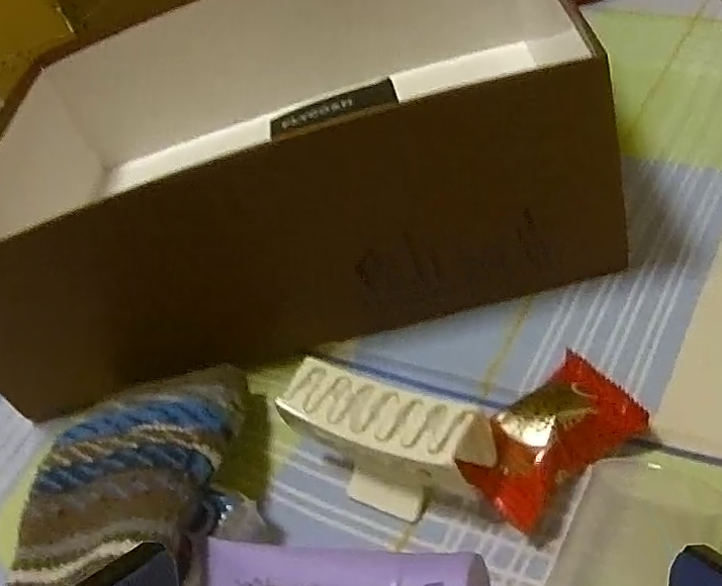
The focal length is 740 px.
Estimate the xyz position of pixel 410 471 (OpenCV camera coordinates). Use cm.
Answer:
(1.8, 6.7, 27.8)

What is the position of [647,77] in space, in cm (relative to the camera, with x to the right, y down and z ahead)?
(18.1, -14.3, 45.1)

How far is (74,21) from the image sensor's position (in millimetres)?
1138

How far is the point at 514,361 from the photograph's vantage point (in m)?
0.332

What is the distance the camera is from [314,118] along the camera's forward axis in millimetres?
437

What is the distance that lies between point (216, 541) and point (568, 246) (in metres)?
0.197

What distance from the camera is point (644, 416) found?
273 millimetres

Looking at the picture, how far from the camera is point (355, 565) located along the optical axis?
237 mm

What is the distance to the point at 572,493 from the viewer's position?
28.0cm

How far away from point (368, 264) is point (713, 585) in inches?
9.69

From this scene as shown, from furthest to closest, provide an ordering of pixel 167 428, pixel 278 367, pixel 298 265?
pixel 278 367 → pixel 298 265 → pixel 167 428

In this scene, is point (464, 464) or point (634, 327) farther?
point (634, 327)

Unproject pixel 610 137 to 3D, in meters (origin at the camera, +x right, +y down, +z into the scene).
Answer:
(0.100, -0.065, 0.292)

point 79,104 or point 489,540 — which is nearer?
point 489,540

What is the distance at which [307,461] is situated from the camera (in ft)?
1.094

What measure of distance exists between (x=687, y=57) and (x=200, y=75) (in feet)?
1.108

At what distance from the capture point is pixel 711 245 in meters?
0.339

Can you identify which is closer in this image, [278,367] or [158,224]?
[158,224]

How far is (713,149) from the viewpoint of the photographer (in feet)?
1.268

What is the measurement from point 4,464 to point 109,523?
0.553 feet

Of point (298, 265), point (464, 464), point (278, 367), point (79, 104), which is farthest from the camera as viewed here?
point (79, 104)

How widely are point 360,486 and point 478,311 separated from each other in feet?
0.338

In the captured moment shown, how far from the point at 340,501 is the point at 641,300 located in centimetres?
16.3
